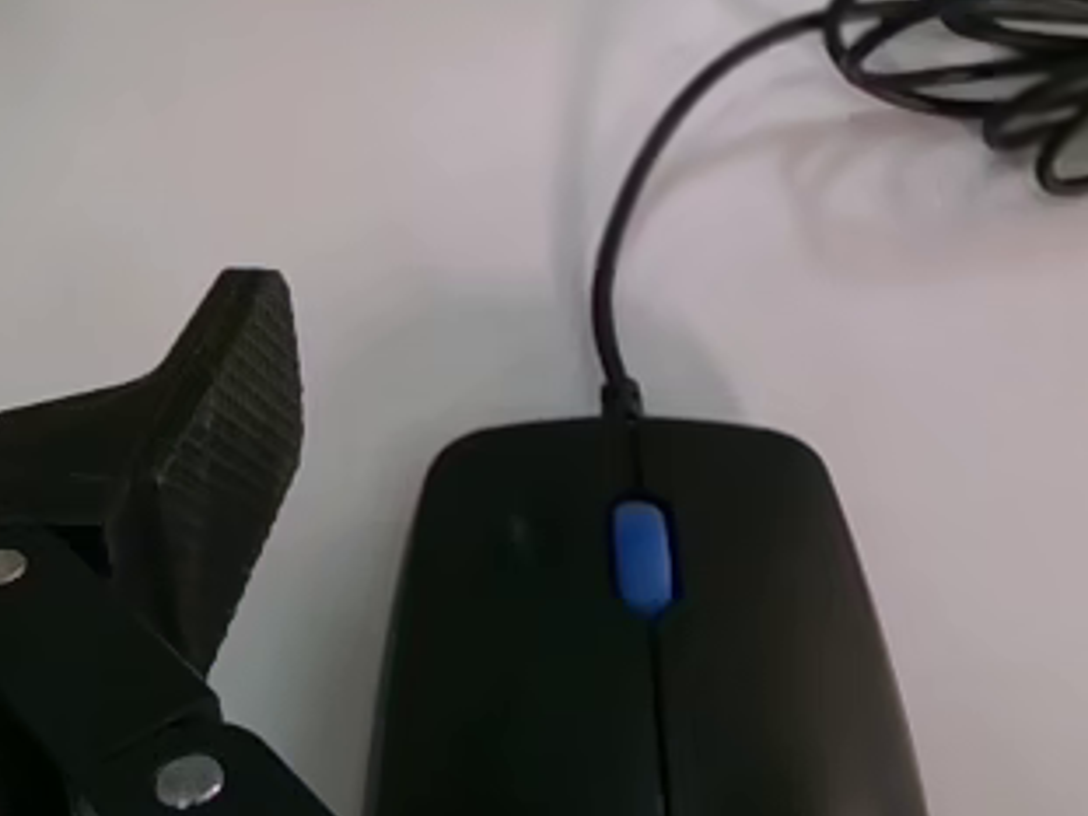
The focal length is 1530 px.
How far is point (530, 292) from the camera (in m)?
0.22
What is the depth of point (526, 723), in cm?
16.3
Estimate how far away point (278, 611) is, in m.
0.19
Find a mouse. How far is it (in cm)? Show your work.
Pixel: (638, 772)
Opposite edges: (383, 688), (894, 679)
Apparent size = sqrt((894 - 383)**2 + (688 - 679)**2) = 511 px
True size ~ 5.8 cm
Depth = focal length * true size / apparent size = 1530 * 5.8 / 511 = 17.4 cm
